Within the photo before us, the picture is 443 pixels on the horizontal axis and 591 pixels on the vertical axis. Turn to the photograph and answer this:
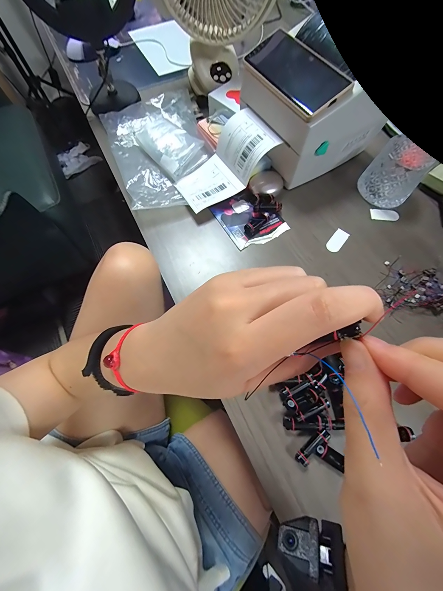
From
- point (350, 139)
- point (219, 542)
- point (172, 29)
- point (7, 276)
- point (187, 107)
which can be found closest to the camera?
point (219, 542)

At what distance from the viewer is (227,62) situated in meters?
0.516

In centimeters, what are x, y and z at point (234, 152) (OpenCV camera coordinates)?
(2.2, -24.5, 42.2)

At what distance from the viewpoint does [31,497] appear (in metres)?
0.184

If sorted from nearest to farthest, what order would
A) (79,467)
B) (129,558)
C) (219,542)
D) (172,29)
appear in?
(129,558) < (79,467) < (219,542) < (172,29)

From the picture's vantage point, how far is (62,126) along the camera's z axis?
1.448 metres

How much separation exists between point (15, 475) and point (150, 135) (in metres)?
0.523

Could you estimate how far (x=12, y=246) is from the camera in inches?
33.07

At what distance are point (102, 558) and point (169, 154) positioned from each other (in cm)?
53.0

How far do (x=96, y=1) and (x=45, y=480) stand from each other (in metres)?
0.654

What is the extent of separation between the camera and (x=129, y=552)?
0.631 feet

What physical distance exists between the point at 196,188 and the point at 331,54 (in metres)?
0.269

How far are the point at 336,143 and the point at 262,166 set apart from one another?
122 mm

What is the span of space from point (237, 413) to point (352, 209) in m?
0.399

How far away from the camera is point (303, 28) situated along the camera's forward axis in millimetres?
369

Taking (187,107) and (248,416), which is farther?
(187,107)

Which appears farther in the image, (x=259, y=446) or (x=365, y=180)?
(x=365, y=180)

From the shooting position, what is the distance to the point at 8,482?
18.1 centimetres

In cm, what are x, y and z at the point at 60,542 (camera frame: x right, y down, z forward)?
(-11.7, 18.0, 17.9)

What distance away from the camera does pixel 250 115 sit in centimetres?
41.2

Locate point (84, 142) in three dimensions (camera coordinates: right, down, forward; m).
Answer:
(-0.840, -0.939, 1.509)

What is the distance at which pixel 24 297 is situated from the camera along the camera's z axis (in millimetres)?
974
